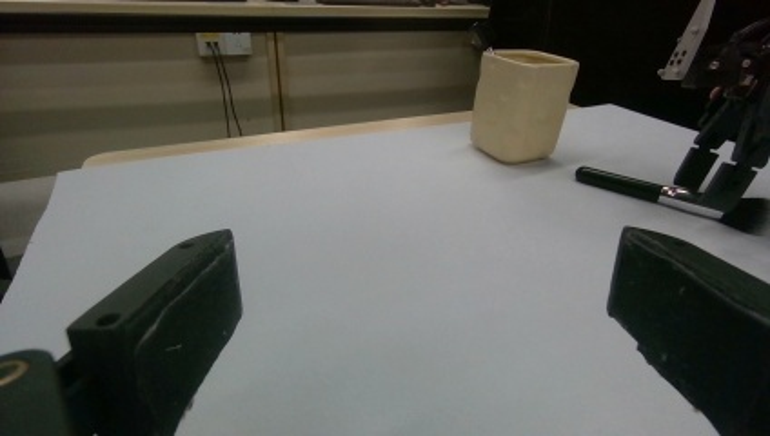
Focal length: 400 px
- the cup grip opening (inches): 3.9
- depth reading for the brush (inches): 15.1
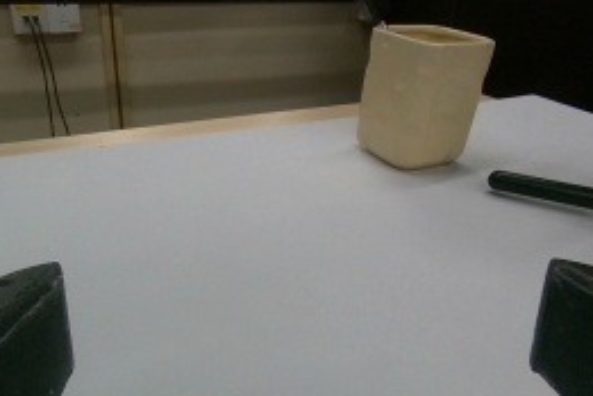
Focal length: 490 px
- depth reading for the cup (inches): 15.7
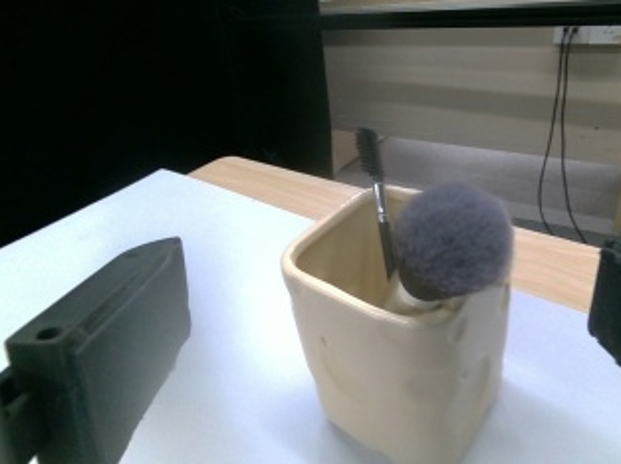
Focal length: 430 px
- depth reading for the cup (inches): 6.0
